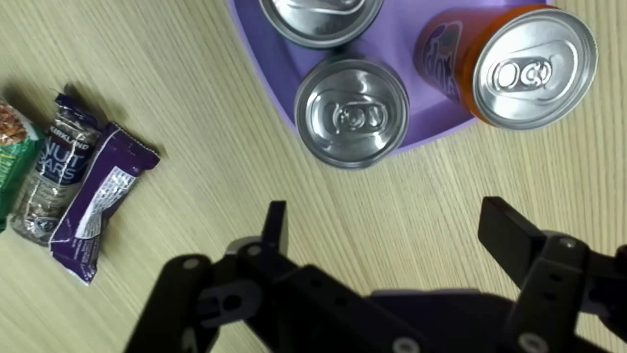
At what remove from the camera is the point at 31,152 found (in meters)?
0.280

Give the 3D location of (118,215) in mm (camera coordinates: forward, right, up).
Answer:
(322, -176, -34)

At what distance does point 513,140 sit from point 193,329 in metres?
0.275

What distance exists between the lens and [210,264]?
0.110m

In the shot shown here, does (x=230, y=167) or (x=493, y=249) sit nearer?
(x=493, y=249)

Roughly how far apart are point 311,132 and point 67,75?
0.212m

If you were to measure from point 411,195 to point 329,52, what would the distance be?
135 millimetres

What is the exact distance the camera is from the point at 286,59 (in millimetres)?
259

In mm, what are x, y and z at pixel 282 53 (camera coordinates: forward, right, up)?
(257, -24, 88)

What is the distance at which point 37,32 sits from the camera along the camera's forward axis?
0.260 meters

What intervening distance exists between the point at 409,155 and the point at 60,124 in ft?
0.883

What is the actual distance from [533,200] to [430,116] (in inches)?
4.81

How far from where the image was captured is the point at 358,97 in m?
0.179

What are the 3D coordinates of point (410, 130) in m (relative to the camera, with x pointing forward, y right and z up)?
(0.269, 0.071, 0.035)

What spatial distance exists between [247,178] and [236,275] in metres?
0.195

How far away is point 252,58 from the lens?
0.768ft

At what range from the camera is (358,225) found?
0.318m

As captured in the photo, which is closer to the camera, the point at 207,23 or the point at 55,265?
the point at 207,23

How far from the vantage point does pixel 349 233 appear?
32.2 cm

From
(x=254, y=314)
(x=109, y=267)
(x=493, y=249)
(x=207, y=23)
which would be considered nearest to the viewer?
(x=254, y=314)

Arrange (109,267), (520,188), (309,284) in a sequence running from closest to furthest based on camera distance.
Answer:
(309,284), (520,188), (109,267)

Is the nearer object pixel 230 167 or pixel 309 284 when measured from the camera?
pixel 309 284

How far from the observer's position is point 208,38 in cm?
25.8
